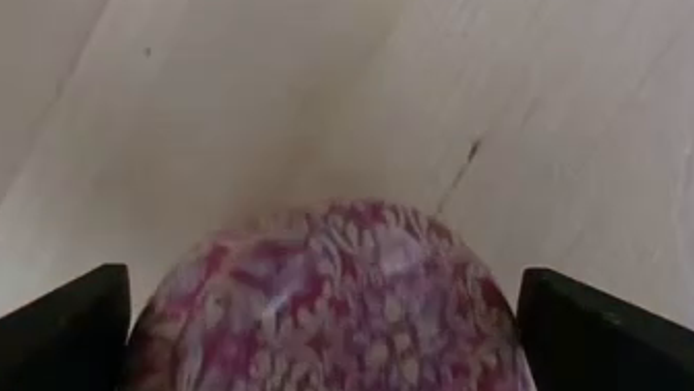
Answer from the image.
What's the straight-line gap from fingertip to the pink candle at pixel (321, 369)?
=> 1.6 cm
